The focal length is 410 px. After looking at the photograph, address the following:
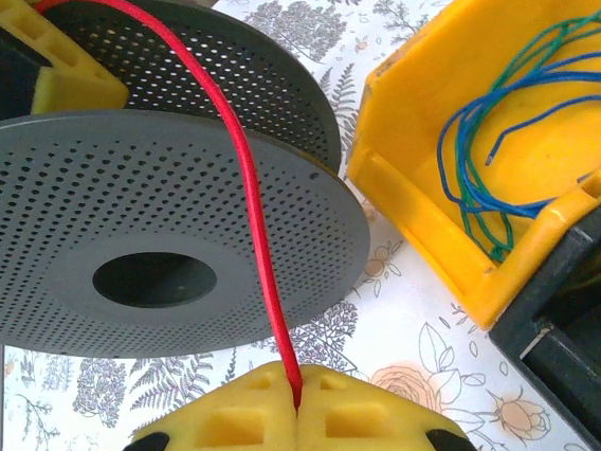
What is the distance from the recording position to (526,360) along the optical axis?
0.163 m

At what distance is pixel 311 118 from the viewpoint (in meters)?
0.202

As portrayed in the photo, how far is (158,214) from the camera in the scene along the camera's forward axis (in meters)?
0.137

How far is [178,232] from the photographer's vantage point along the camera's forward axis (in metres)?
0.148

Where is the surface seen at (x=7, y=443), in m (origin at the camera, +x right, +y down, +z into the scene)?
(-0.251, 0.187, 0.345)

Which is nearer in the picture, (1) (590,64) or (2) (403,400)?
(2) (403,400)

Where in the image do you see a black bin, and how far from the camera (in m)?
(574, 322), 0.186 m

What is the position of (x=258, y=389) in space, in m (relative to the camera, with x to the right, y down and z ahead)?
(-0.008, 0.031, 0.079)

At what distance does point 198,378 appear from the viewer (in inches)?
10.96

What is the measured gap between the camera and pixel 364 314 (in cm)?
24.2

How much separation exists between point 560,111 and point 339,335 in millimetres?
178

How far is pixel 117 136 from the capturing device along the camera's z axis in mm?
109

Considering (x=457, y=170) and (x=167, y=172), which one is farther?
(x=457, y=170)

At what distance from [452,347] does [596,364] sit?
7.2 centimetres

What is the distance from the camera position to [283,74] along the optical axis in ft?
0.597

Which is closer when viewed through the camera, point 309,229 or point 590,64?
point 309,229

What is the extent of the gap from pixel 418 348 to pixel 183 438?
179 mm

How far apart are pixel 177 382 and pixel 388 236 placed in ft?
0.579

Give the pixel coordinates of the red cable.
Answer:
[253,186]
